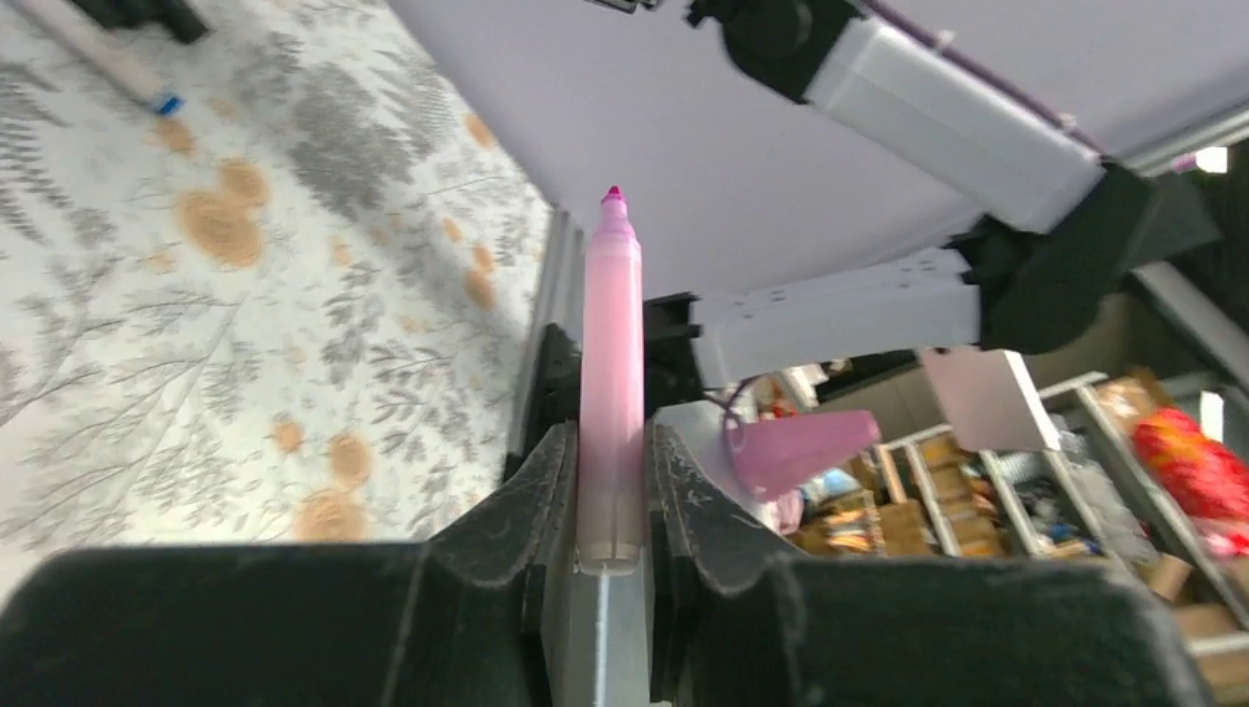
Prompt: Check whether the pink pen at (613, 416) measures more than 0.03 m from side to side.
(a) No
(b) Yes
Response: (a) No

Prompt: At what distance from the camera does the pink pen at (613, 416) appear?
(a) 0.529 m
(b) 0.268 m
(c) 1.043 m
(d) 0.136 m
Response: (d) 0.136 m

